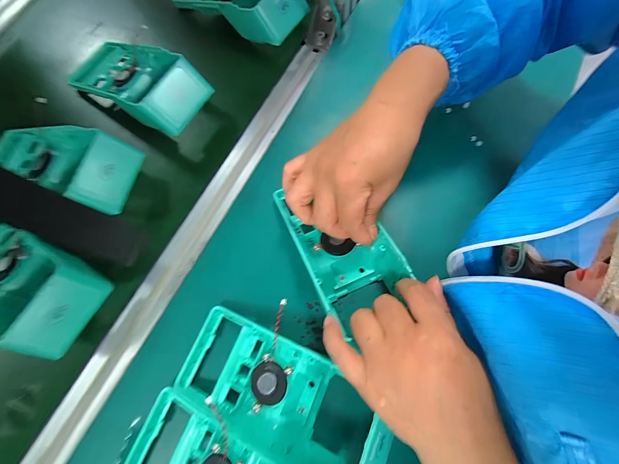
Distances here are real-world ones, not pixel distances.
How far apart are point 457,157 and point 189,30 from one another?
1.488 ft

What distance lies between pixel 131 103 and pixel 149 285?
221 millimetres

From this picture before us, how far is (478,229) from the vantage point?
20.7 centimetres

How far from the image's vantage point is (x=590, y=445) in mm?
136

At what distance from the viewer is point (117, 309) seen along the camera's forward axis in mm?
297

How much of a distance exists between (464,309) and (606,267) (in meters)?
0.086

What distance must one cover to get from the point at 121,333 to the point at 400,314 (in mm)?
270

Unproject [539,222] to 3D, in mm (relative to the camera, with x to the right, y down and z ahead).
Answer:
(144, -6, 179)

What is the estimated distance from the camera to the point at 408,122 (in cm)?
22.3

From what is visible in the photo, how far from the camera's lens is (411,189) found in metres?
0.327

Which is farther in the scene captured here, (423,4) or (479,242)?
(423,4)

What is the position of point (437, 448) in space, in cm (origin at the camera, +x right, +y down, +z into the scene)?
(8.0, 13.5, 17.8)

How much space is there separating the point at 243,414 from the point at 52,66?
0.649m

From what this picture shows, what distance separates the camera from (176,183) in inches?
13.22

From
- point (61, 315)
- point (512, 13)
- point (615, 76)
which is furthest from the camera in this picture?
point (61, 315)

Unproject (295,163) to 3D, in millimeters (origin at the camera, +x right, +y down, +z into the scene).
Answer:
(-12, -62, 261)

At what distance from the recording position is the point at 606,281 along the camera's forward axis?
176 millimetres

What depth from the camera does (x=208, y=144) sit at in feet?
1.161

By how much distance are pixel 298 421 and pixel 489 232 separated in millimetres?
216

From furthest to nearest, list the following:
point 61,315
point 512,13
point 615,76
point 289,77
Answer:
point 289,77, point 61,315, point 512,13, point 615,76

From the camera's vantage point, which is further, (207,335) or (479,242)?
(207,335)

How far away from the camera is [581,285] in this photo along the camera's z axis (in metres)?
0.185

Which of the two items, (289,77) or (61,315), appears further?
(289,77)
